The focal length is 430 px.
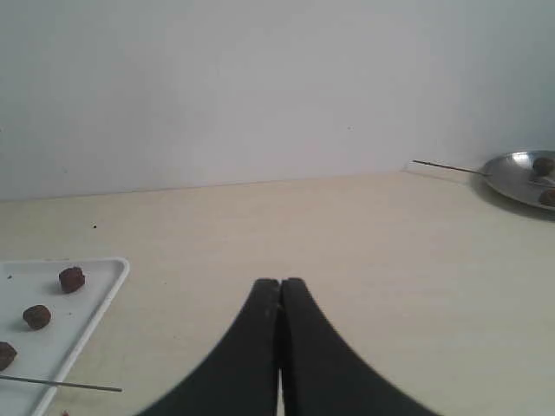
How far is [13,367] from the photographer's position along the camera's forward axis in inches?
15.02

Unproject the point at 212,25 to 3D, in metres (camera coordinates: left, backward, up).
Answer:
(0.087, -0.586, 0.226)

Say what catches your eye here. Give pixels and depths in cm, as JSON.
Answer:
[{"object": "steel dish", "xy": [516, 178], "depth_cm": 59.6}]

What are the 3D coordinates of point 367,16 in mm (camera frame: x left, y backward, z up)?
(-122, -576, 233)

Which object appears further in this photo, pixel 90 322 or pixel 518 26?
pixel 518 26

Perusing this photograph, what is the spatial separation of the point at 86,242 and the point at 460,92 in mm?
562

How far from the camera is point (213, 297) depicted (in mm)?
446

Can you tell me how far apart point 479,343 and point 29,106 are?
0.667 m

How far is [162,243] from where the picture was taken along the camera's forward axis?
55.2 centimetres

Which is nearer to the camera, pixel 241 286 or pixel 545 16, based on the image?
pixel 241 286

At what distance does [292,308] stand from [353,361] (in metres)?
0.023

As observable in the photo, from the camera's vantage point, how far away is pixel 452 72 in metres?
0.611

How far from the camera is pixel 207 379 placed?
2.79 inches

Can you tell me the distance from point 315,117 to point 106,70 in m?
0.312

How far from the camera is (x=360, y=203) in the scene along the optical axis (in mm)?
608

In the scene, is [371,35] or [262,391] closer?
[262,391]

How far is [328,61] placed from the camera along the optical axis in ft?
1.991

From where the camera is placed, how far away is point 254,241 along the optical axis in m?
0.537
